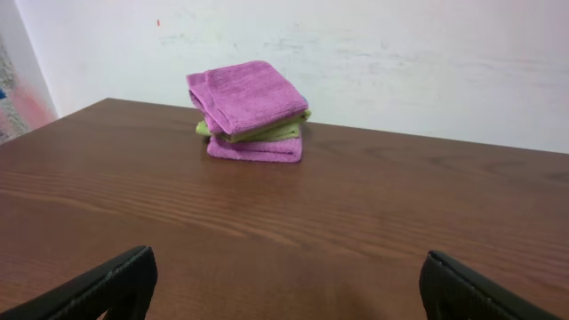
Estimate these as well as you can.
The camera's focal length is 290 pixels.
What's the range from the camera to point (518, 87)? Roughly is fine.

55 cm.

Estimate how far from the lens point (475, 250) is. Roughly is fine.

33 cm.

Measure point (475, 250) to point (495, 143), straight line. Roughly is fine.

39 cm.

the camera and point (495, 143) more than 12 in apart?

Yes.

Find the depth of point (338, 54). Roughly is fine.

59 cm.

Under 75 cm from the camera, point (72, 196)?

Yes.

